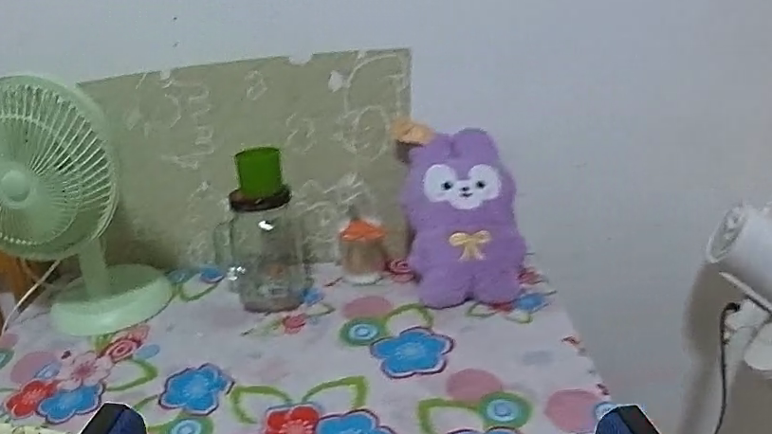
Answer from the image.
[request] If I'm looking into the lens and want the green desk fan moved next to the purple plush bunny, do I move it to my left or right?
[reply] left
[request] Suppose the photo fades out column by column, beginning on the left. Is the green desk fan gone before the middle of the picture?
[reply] yes
